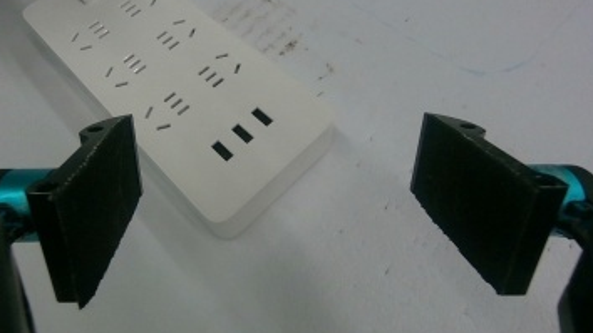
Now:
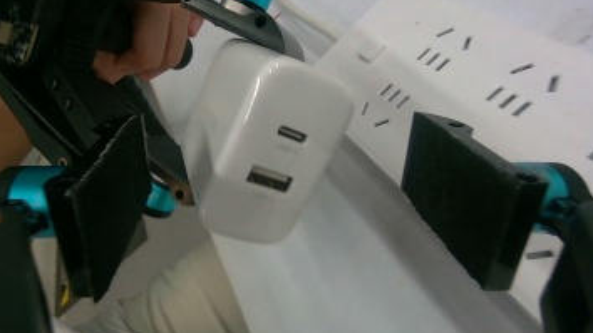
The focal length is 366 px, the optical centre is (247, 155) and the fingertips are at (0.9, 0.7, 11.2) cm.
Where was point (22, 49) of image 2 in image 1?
out of view
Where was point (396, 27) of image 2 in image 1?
out of view
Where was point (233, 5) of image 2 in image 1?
out of view
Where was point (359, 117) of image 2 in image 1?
[69, 43]
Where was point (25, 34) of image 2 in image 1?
out of view
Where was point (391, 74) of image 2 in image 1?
[100, 14]
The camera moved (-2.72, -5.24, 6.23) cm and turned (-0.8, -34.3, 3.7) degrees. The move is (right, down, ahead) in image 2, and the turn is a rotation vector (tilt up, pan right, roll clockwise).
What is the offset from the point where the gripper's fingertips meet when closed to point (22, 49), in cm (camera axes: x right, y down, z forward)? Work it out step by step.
Same point in image 1: out of view, so can't triangulate
Depth by eye: about 14.1 cm
Right of the camera = (x - centre x) * depth / focal length = (22 - 247) * 14.1 / 366 = -8.7 cm
Down from the camera = (y - centre y) * depth / focal length = (49 - 155) * 14.1 / 366 = -4.1 cm
Offset = (right, down, depth) - fingertips = (-8.7, -4.1, 14.1) - (0.9, 0.7, 11.2) = (-9.6, -4.8, 2.9) cm
Between the fingers? no
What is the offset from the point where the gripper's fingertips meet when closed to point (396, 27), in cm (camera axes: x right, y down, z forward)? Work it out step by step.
Same point in image 1: out of view, so can't triangulate
Depth by eye: about 20.2 cm
Right of the camera = (x - centre x) * depth / focal length = (396 - 247) * 20.2 / 366 = 8.2 cm
Down from the camera = (y - centre y) * depth / focal length = (27 - 155) * 20.2 / 366 = -7.1 cm
Offset = (right, down, depth) - fingertips = (8.2, -7.1, 20.2) - (0.9, 0.7, 11.2) = (7.3, -7.8, 9.0) cm
Between the fingers? no
